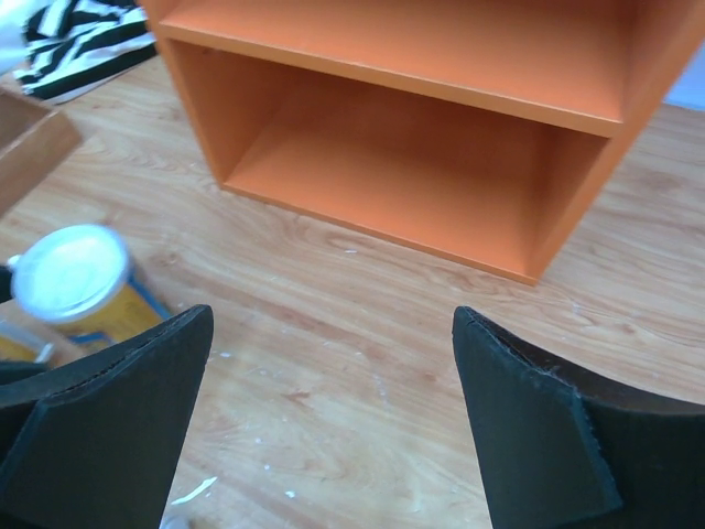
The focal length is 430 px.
Query: distance left right from fingers to the can at (79,280)?
Result: Left: 153 mm
Query: how far forward must the claw go to be level with the can at (79,280)
Result: 72 mm
